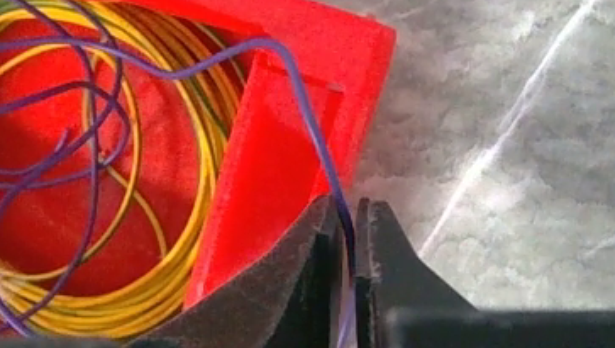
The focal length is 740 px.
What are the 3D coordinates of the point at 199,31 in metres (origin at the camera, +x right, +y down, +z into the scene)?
(-0.029, -0.039, 0.199)

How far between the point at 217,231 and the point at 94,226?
9.1cm

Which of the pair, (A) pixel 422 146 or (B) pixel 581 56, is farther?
(A) pixel 422 146

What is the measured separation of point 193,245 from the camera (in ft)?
0.658

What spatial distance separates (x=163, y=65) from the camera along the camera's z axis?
0.662 feet

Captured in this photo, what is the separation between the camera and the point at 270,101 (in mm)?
147

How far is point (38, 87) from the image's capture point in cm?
23.8

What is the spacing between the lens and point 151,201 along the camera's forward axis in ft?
0.727

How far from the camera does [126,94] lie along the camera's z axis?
22.1cm

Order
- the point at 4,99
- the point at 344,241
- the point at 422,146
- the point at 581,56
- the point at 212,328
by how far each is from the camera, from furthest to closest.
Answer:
1. the point at 4,99
2. the point at 422,146
3. the point at 581,56
4. the point at 344,241
5. the point at 212,328

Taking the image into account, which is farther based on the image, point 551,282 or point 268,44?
point 551,282

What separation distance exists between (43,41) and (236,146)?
0.356 ft

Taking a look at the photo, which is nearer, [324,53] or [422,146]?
[324,53]

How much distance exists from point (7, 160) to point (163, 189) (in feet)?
0.203

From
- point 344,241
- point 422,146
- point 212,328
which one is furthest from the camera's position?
point 422,146

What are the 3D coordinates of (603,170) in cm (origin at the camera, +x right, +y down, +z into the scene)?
(6.7, -0.1, 16.1)

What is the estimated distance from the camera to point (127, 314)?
0.675ft

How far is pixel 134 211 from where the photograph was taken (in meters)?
0.224

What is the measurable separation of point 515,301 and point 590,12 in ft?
0.229

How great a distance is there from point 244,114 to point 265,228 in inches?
0.95

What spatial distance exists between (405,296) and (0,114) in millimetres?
184

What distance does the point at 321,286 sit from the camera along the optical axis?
0.357 feet

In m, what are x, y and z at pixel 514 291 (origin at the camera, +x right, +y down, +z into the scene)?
(0.049, 0.028, 0.174)
